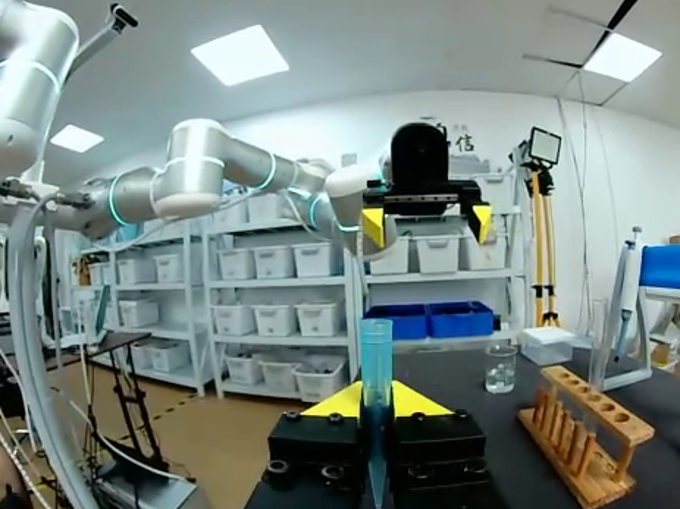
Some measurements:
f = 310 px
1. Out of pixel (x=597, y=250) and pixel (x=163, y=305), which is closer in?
pixel (x=597, y=250)
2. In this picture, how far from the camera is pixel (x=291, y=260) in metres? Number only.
2.25
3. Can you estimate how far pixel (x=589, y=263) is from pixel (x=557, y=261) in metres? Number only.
0.37
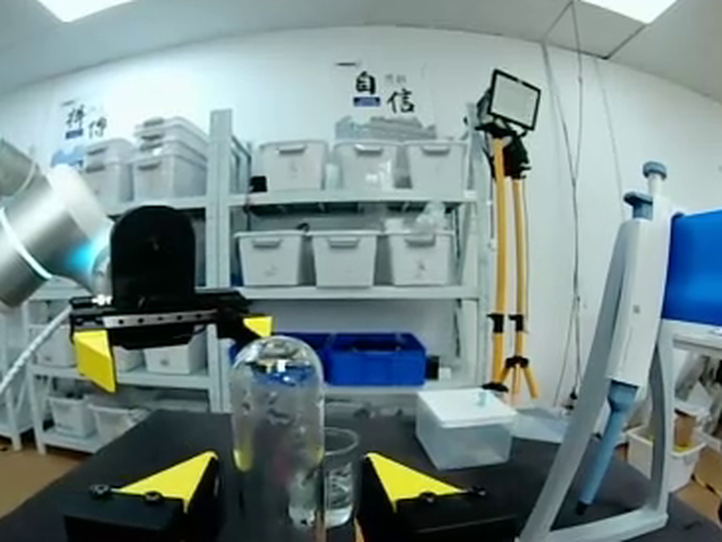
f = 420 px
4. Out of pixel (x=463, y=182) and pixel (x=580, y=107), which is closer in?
pixel (x=463, y=182)
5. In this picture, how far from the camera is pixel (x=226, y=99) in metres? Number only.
2.35
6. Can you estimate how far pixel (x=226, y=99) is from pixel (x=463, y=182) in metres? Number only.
1.53
